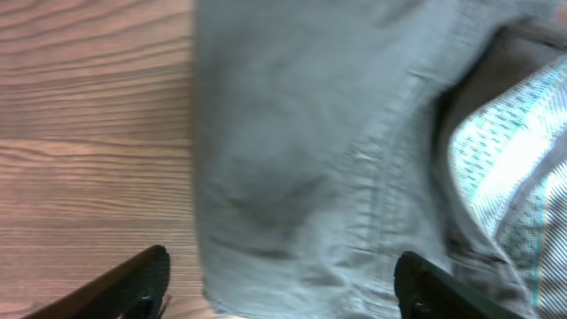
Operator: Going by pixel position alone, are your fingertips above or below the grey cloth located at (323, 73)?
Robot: below
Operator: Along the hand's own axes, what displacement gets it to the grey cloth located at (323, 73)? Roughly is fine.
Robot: right by 3 cm / up by 4 cm / forward by 15 cm
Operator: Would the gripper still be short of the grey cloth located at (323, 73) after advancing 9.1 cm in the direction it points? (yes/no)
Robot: yes
